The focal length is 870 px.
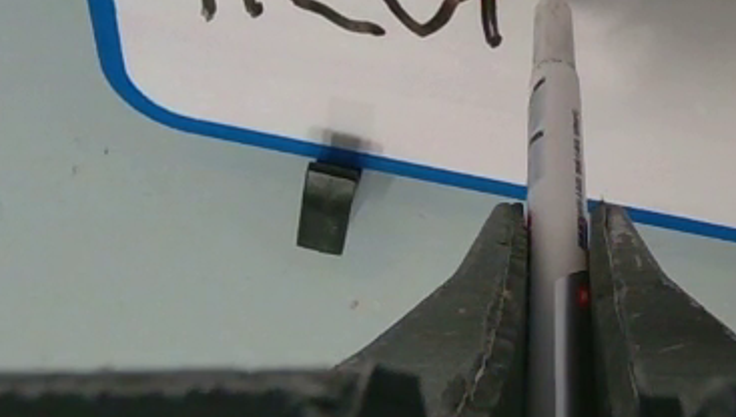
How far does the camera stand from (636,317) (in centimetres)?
9.2

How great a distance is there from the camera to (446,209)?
26.5 centimetres

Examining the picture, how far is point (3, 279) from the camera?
0.276m

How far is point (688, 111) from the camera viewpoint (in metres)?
0.203

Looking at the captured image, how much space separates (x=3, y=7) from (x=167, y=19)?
79 mm

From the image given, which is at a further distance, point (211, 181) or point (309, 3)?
point (211, 181)

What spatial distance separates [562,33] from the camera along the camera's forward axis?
0.168 m

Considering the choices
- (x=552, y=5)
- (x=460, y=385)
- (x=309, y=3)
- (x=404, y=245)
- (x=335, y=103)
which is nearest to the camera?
(x=460, y=385)

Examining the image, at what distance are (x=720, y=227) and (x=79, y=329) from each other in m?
0.187

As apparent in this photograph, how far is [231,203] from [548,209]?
0.492 ft

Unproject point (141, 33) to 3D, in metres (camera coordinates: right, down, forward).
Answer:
(-0.053, -0.043, 0.221)

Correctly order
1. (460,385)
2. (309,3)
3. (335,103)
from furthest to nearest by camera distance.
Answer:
1. (335,103)
2. (309,3)
3. (460,385)

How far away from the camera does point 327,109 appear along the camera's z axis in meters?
0.230

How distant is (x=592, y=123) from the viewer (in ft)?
0.702

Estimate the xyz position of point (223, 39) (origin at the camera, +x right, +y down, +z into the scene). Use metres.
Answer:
(-0.034, -0.041, 0.217)

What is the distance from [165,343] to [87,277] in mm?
29

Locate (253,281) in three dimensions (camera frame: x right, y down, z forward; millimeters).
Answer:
(-32, 21, 271)

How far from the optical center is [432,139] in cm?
23.1

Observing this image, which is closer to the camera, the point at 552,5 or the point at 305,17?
the point at 552,5

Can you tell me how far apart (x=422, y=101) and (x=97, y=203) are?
0.349 ft

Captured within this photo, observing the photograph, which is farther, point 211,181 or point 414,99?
point 211,181

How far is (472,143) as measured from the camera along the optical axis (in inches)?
9.02

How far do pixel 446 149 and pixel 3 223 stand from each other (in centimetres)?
13.0
